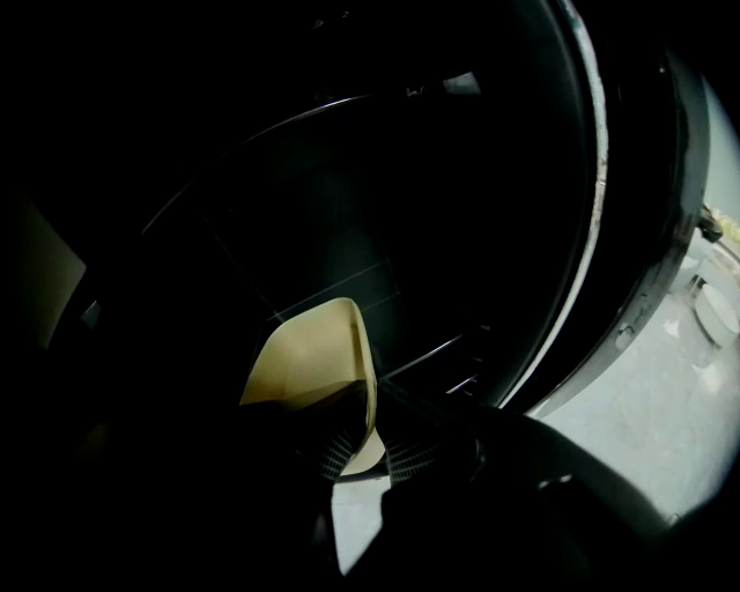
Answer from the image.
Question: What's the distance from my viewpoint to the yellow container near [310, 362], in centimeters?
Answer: Roughly 18.0 centimeters.

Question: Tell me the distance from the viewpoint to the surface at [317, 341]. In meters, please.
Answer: About 0.190 meters from the camera.

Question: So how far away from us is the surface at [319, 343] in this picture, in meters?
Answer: It's 0.190 meters away.

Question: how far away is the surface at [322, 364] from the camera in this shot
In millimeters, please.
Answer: Close to 174 millimeters.

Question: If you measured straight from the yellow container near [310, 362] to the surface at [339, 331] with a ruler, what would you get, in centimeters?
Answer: ~4.8 centimeters

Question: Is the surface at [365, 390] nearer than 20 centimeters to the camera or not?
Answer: yes

